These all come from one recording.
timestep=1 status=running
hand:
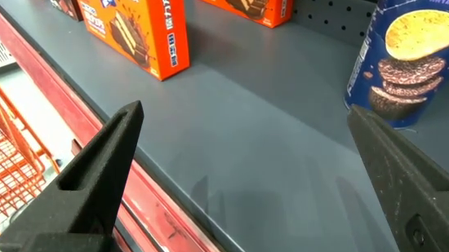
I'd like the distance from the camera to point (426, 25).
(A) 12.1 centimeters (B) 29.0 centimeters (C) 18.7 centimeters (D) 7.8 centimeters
C
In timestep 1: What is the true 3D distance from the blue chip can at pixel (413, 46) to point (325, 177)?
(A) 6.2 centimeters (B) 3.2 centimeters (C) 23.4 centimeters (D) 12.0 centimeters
D
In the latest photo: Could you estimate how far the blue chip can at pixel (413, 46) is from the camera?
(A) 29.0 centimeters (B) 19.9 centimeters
B
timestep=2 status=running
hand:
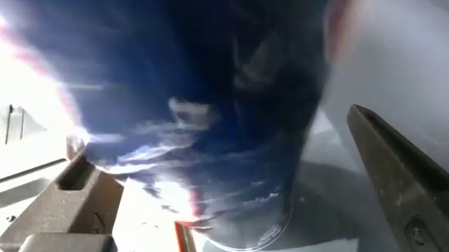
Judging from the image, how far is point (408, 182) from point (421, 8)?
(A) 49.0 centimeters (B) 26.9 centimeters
B
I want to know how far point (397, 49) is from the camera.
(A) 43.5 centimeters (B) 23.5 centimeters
B
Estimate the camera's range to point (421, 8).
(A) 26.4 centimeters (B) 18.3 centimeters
A
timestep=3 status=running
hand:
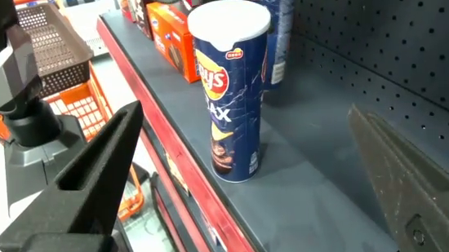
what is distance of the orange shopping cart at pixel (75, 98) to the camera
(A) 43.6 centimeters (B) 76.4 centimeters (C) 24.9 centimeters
B
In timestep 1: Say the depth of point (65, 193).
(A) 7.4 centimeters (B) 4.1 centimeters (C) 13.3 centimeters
A
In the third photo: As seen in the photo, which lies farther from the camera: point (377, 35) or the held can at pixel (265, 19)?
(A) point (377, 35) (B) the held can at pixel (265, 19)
A
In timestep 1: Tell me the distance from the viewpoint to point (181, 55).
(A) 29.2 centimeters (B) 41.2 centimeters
A
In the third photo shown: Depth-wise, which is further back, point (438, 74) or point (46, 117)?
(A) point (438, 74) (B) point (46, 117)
B
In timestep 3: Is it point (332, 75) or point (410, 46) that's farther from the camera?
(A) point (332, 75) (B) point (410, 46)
A
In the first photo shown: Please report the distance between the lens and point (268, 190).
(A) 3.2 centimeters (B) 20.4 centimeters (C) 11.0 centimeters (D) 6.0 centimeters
B
